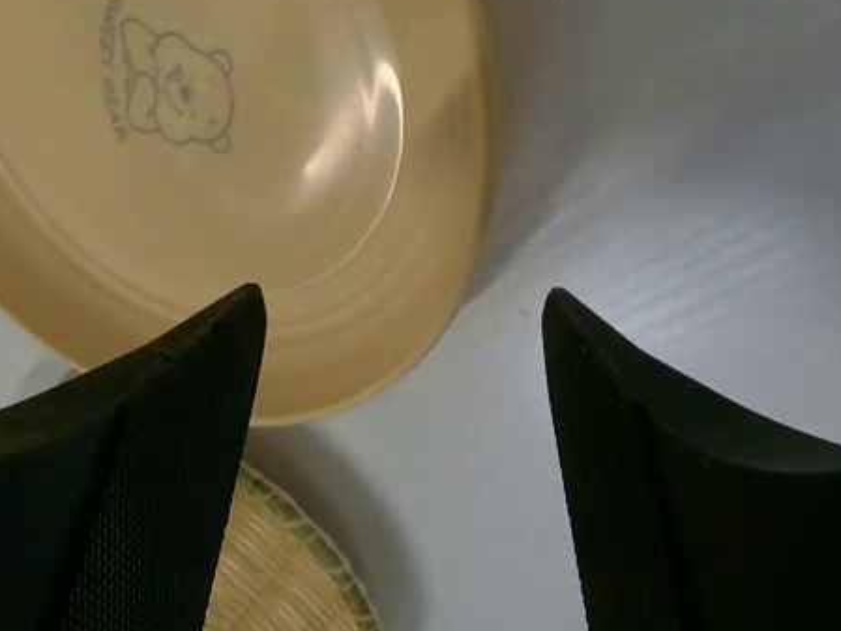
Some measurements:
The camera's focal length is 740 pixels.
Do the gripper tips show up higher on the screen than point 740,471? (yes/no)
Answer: yes
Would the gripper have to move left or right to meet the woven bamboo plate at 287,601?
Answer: left
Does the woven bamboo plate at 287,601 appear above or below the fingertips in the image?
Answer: below
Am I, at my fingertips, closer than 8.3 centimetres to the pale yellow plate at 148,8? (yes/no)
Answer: no
